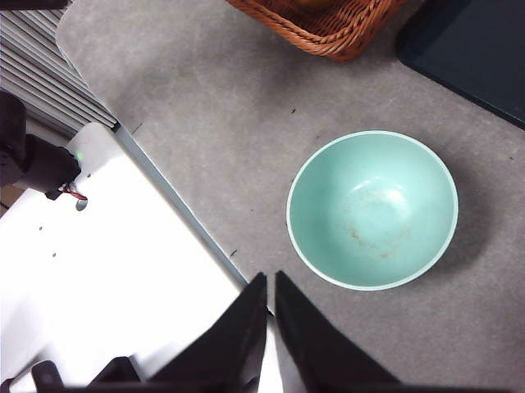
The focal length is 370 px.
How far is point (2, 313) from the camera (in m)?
0.45
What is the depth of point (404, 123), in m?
0.34
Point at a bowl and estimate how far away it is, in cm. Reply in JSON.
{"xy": [373, 210], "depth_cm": 31.7}
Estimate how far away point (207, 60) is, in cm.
45.9
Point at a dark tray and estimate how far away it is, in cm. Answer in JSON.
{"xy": [472, 53], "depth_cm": 32.4}
